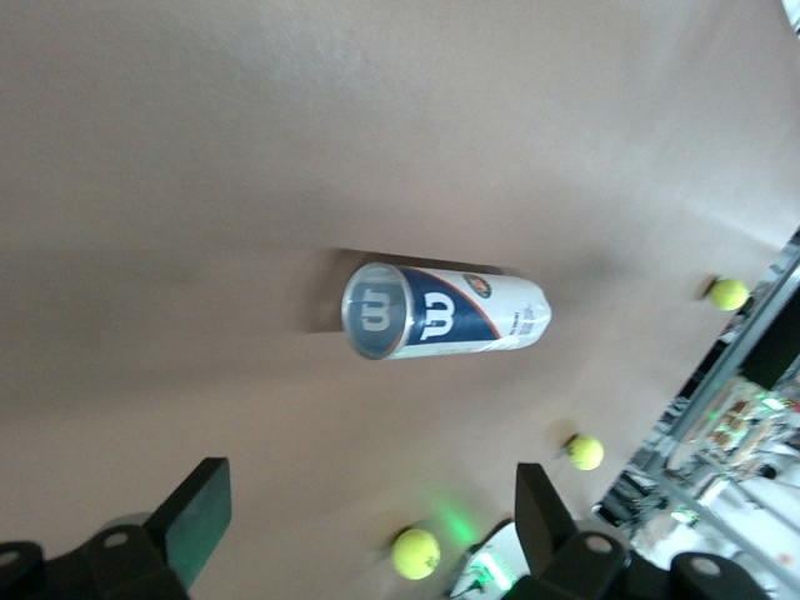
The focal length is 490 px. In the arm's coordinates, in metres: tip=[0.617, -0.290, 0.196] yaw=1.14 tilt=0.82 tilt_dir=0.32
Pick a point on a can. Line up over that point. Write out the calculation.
Can: at (444, 311)
Spot straight below the gripper: (190, 248)
Offset right in the image ≈ 0.150 m
Offset up in the image ≈ -0.080 m
Image right, in the arm's axes = (cos(yaw), sin(yaw)) = (cos(1.14), sin(1.14)) = (0.418, 0.909)
Image up, in the arm's axes = (-sin(yaw), cos(yaw)) = (-0.909, 0.418)
Move = offset right × image right + offset up × image up = 0.150 × (0.418, 0.909) + (-0.080) × (-0.909, 0.418) = (0.135, 0.103) m
Target = tip + move = (0.617, -0.290) + (0.135, 0.103) = (0.752, -0.187) m
Length of the move = √(0.135² + 0.103²) = 0.170 m
Lined up before the move (within 0.02 m)? 0.170 ≥ 0.02, so no
